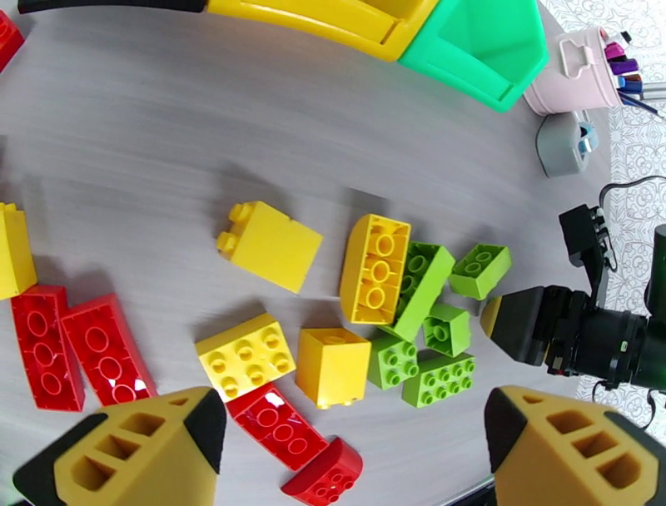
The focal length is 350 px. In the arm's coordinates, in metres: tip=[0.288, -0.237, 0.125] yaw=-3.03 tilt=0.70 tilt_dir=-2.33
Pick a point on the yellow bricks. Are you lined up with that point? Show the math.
Yellow bricks: pixel (246, 356)
Where the gripper would land if lowered straight down: (241, 330)
Gap right in the image ≈ 0.000 m
Gap up in the image ≈ -0.013 m
Image right, in the arm's axes = (cos(yaw), sin(yaw)) = (cos(-3.03), sin(-3.03)) = (-0.994, -0.111)
Image up, in the arm's axes = (-sin(yaw), cos(yaw)) = (0.111, -0.994)
Move = gap right × image right + gap up × image up = 0.000 × (-0.994, -0.111) + (-0.013) × (0.111, -0.994) = (-0.001, 0.013) m
Goal = tip + move = (0.288, -0.237) + (-0.001, 0.013) = (0.287, -0.224) m
Length of the move = √((-0.001)² + 0.013²) = 0.013 m
Lined up (within 0.02 m)? 0.013 < 0.02, so yes
